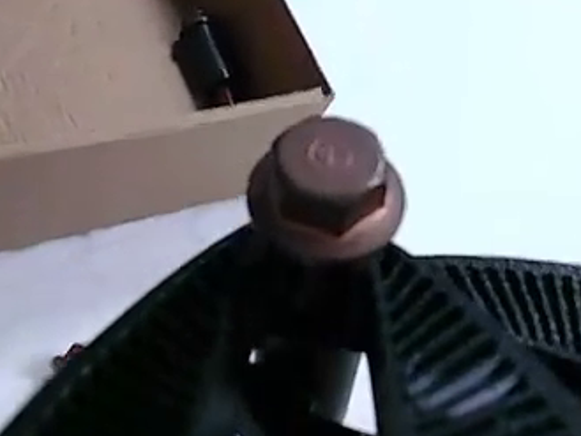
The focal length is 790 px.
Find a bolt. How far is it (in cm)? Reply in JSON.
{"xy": [327, 184], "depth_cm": 11.1}
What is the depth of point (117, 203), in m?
0.315
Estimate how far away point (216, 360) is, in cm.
9.9
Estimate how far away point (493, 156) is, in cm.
43.7
